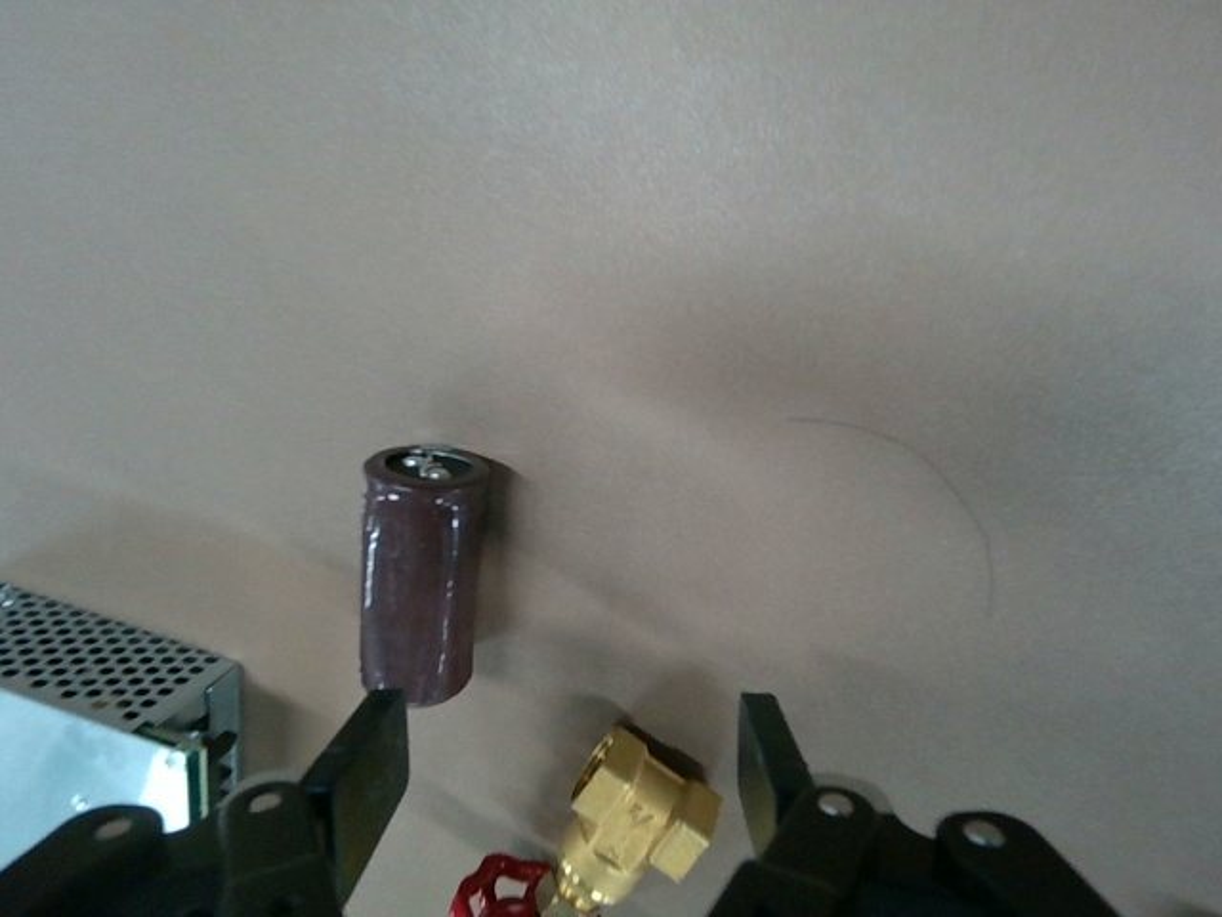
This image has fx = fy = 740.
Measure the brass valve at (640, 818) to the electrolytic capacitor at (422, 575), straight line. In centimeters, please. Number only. 8.1
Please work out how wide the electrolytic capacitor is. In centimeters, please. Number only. 2.8
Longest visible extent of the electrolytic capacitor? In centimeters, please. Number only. 6.7
